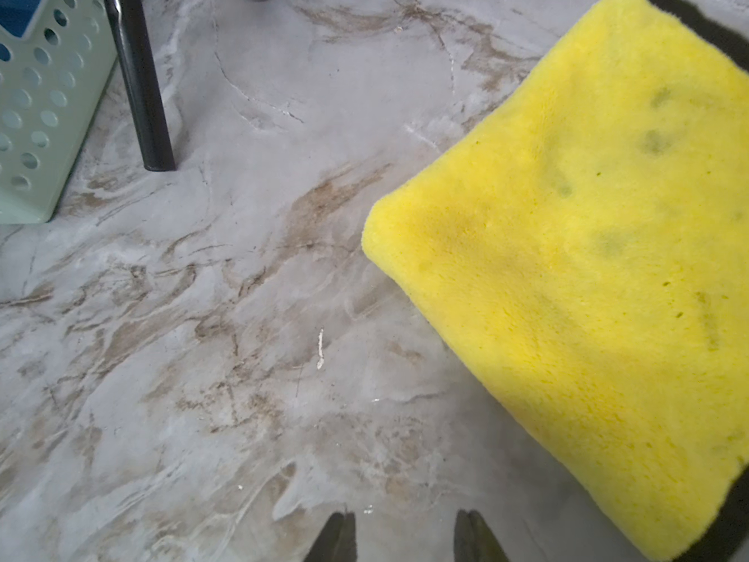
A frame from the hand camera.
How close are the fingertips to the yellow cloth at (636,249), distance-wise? 119 mm from the fingertips.
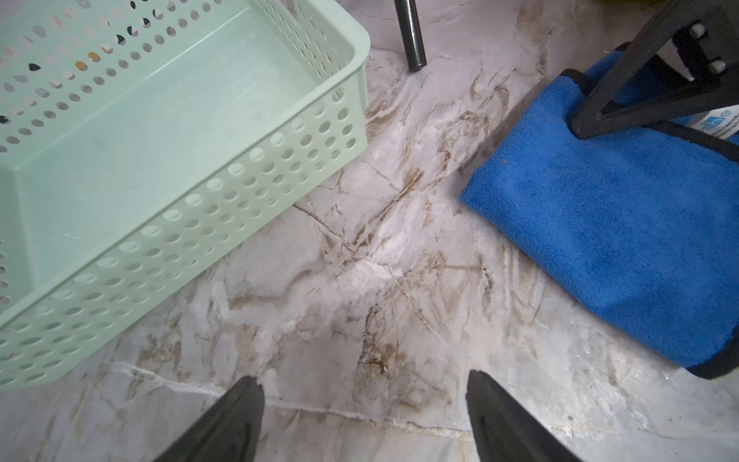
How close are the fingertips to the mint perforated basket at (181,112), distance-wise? 298 mm from the fingertips.
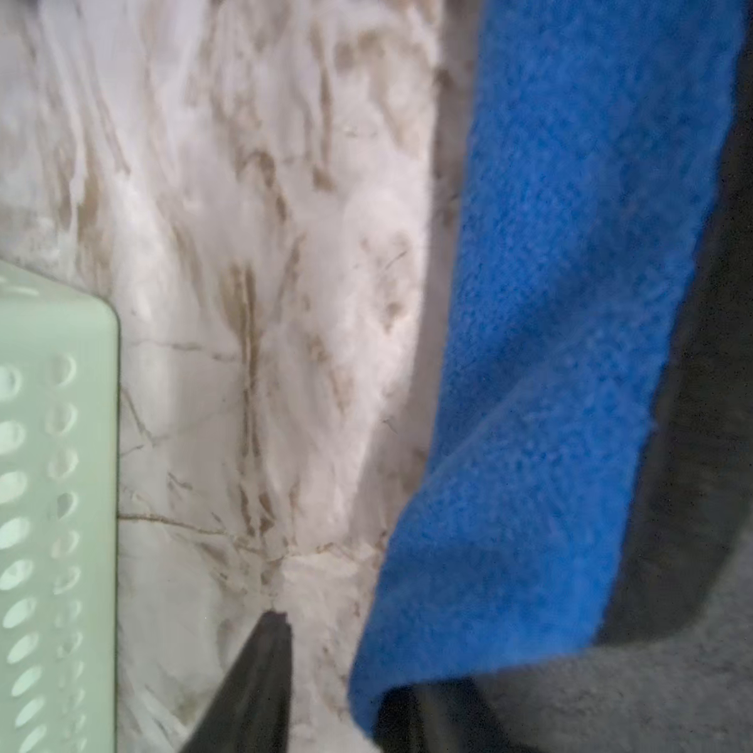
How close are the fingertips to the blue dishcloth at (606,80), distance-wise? 109 mm from the fingertips.
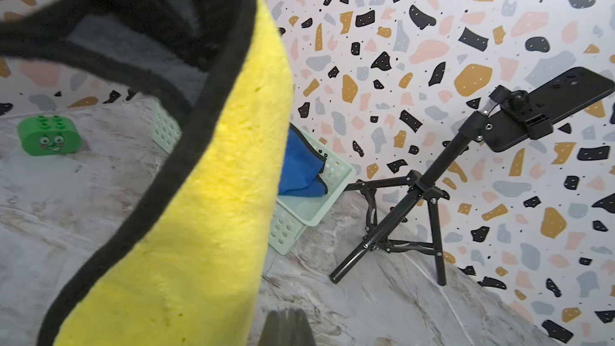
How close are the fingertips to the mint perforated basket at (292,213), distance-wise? 296 mm from the fingertips.
